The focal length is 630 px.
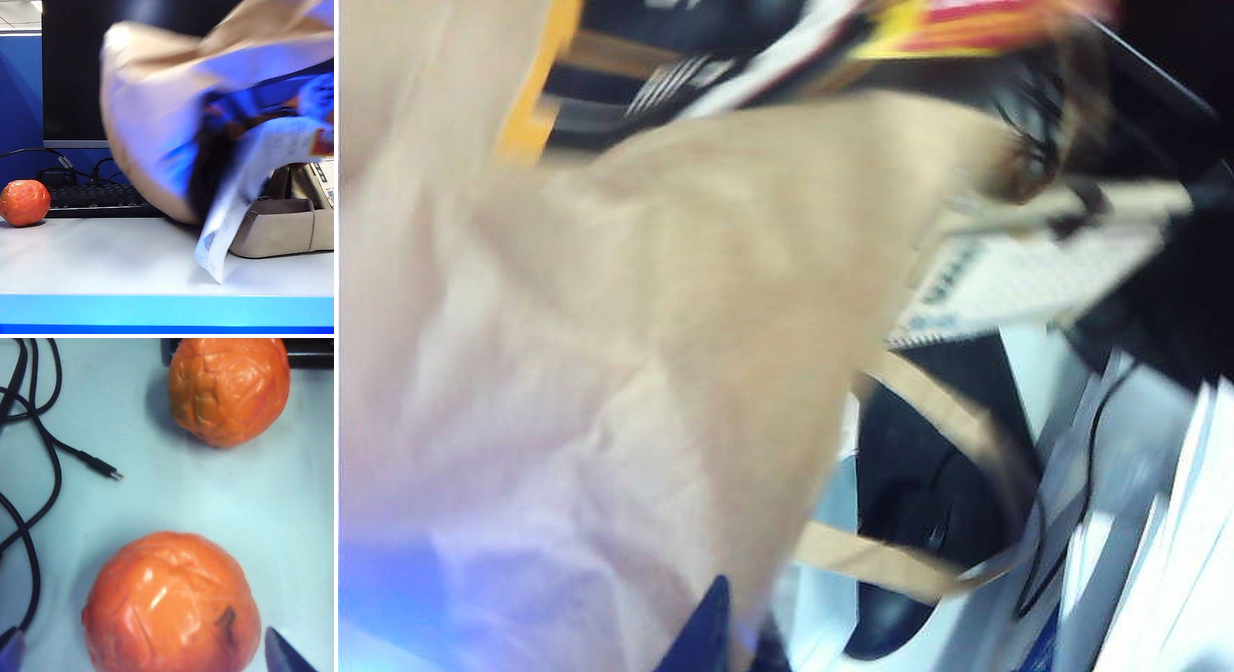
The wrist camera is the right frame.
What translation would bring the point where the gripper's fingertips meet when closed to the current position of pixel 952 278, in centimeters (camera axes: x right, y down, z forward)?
(10.6, -7.1, 29.2)

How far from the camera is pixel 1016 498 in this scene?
0.485 m

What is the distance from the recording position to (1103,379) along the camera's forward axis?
51.6cm

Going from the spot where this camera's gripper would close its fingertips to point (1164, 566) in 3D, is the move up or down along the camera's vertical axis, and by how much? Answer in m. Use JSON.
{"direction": "down", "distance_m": 0.098}

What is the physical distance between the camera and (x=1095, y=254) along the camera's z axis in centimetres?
40.7

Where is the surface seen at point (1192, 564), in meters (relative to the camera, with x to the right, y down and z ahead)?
(0.235, 0.136, 0.376)

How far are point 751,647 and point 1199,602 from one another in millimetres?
401

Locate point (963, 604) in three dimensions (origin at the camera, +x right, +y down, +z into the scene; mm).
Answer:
(122, 195, 462)

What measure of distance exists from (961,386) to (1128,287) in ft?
0.537

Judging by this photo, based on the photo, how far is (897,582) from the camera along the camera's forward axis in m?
0.416

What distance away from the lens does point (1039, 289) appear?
43.5cm

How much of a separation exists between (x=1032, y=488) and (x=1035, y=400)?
70mm

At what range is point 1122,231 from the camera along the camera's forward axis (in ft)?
1.278

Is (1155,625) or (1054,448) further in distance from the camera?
(1054,448)

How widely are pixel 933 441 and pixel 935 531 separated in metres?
0.064

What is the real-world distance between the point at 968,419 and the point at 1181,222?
0.632 feet

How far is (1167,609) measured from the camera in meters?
0.369

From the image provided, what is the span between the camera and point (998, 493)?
1.579 feet

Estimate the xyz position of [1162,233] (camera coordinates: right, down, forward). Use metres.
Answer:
(0.235, -0.064, 0.409)

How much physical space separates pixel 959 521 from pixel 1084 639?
0.109 meters

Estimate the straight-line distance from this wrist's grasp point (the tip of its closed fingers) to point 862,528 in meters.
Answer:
0.361

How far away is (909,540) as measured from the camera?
1.414ft
